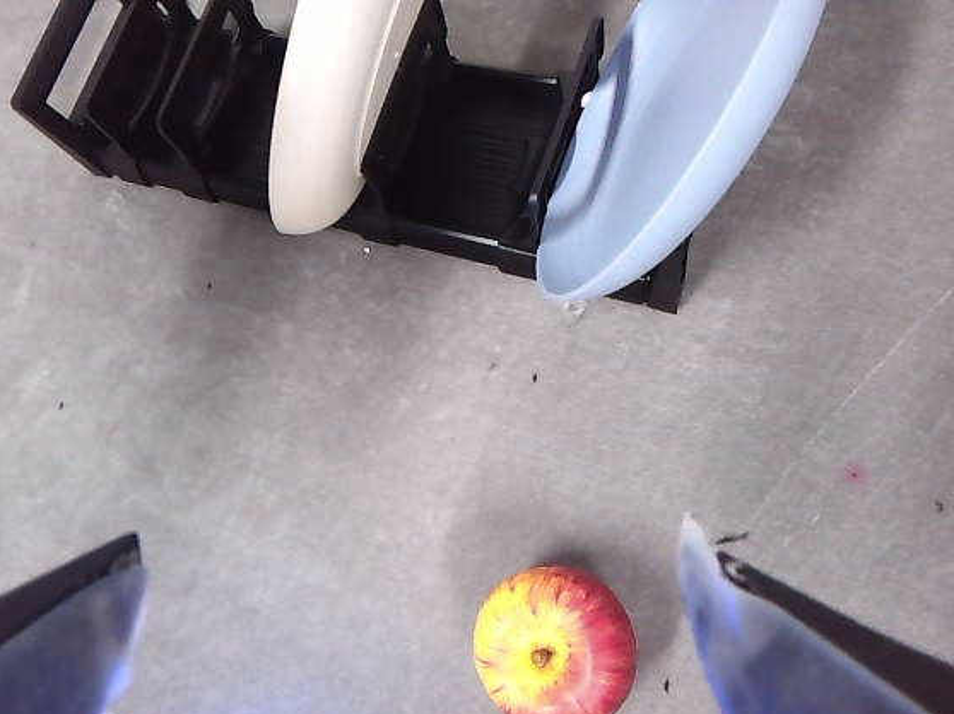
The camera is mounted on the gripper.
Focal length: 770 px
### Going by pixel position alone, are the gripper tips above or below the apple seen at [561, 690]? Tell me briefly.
In the 2D image, the gripper tips are above the apple seen at [561, 690].

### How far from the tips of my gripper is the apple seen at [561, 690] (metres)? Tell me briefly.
Distance from the fingertips to the apple seen at [561, 690]: 0.053m.

